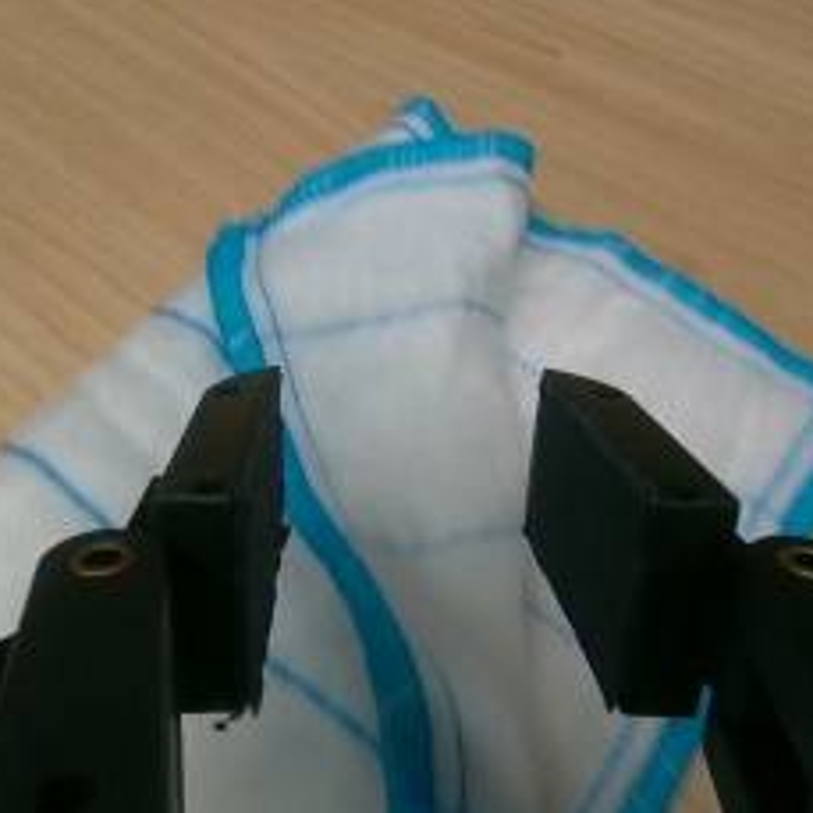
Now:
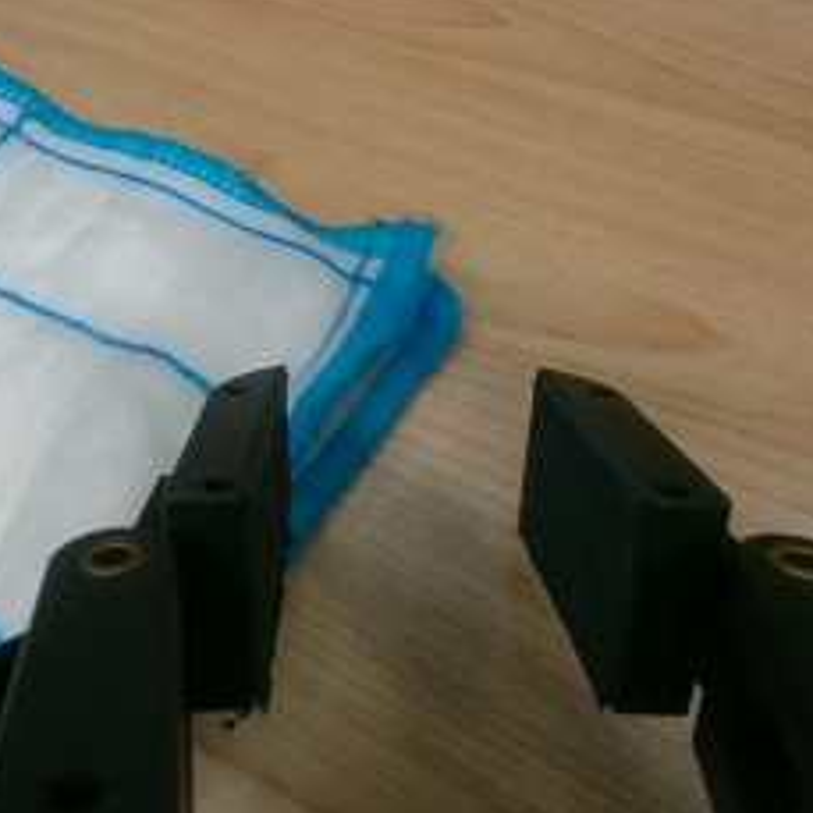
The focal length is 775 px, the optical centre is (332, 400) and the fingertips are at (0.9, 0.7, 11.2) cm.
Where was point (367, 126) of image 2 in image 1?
[775, 253]
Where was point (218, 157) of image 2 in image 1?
[654, 260]
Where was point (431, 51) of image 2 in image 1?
out of view
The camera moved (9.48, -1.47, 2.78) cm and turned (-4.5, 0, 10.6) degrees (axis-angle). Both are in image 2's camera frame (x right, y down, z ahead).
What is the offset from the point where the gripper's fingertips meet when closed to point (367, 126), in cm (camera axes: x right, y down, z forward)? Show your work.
In image 1: (775, 253)
Lens distortion: small
Without the rotation = (775, 253) rotated by (4.5, 0, -10.6) degrees = (744, 108)
Disparity in x = 744 − 367 = 377 px
Pixels from centre = 744 − 332 = 412 px
Depth = (focal length × move right − pixels from centre × move ahead) / disparity = (775 × 9.48 − 412 × 2.78) / 377 = (7347 − 1145.36) / 377 = 6201.64 / 377 = 16.4 cm
Right of the camera = (x − centre x) × depth / focal length = (367 − 332) × 16.4 / 775 = 0.7 cm
Down from the camera = (y − centre y) × depth / focal length = (126 − 400) × 16.4 / 775 = -5.8 cm
Offset = (right, down, depth) − fingertips = (0.7, -5.8, 16.4) − (0.9, 0.7, 11.2) = (-0.2, -6.5, 5.2) cm
Would closing now pinch that exact spot? no
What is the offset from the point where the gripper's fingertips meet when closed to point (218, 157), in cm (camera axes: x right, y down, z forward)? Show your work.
In image 1: (654, 260)
Lens distortion: small
Without the rotation = (654, 260) rotated by (4.5, 0, -10.6) degrees = (623, 138)
Disparity in x = 623 − 218 = 405 px
Pixels from centre = 623 − 332 = 291 px
Depth = (focal length × move right − pixels from centre × move ahead) / disparity = (775 × 9.48 − 291 × 2.78) / 405 = (7347 − 808.98) / 405 = 6538.02 / 405 = 16.1 cm
Right of the camera = (x − centre x) × depth / focal length = (218 − 332) × 16.1 / 775 = -2.4 cm
Down from the camera = (y − centre y) × depth / focal length = (157 − 400) × 16.1 / 775 = -5.0 cm
Offset = (right, down, depth) − fingertips = (-2.4, -5.0, 16.1) − (0.9, 0.7, 11.2) = (-3.3, -5.7, 4.9) cm
Would closing now pinch that exact spot? no
